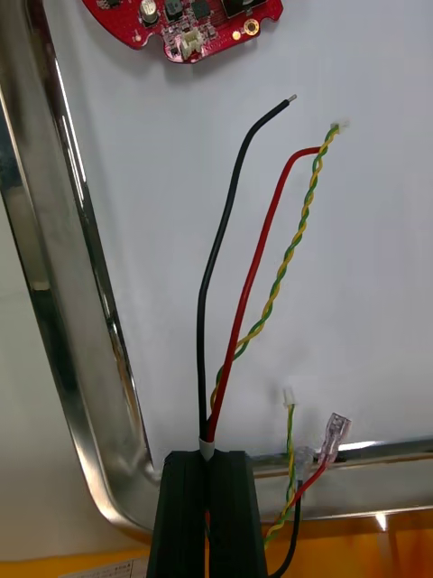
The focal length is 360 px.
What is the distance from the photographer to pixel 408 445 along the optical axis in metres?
0.179

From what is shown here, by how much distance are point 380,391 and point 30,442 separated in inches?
7.69

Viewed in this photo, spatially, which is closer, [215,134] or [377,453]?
[215,134]

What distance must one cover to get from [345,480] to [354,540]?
0.123 feet

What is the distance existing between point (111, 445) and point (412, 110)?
0.204 metres

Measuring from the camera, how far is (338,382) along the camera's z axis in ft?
0.585

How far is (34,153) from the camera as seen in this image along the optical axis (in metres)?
0.147

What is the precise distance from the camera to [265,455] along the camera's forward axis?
18.9 cm

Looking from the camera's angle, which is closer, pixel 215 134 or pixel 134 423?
pixel 215 134

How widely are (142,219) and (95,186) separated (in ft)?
0.088

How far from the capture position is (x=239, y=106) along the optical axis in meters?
0.156

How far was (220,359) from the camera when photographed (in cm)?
18.1

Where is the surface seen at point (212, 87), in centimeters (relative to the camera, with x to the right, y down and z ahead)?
(0.2, -8.8, 15.5)

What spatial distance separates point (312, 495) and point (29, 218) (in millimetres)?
181

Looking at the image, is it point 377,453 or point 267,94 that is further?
point 377,453

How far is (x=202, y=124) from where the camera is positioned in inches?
6.25

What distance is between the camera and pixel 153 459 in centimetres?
19.4

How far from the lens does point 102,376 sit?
0.558ft

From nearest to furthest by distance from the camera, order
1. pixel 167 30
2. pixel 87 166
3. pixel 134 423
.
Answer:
1. pixel 167 30
2. pixel 87 166
3. pixel 134 423

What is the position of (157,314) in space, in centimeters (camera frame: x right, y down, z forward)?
(-2.6, 1.3, 17.9)

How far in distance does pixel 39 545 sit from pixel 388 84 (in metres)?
0.315

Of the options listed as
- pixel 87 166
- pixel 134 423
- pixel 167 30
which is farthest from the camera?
pixel 134 423

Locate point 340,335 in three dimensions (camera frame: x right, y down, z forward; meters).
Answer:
(0.064, 0.023, 0.174)
